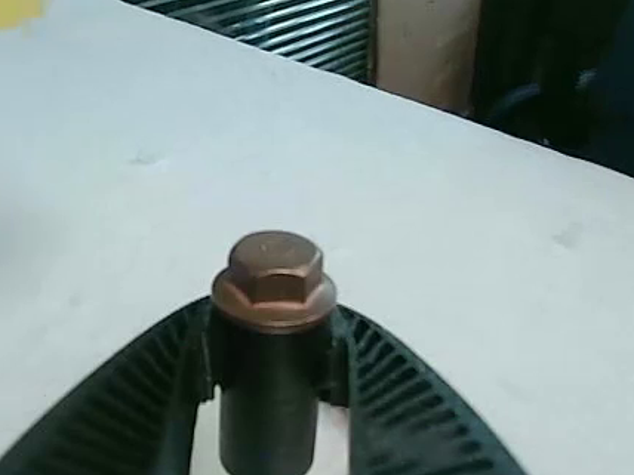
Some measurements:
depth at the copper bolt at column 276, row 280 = 11.4 centimetres
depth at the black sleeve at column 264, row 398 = 12.2 centimetres
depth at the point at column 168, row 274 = 33.4 centimetres
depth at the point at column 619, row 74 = 66.6 centimetres
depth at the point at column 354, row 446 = 9.1 centimetres
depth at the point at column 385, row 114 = 50.5 centimetres
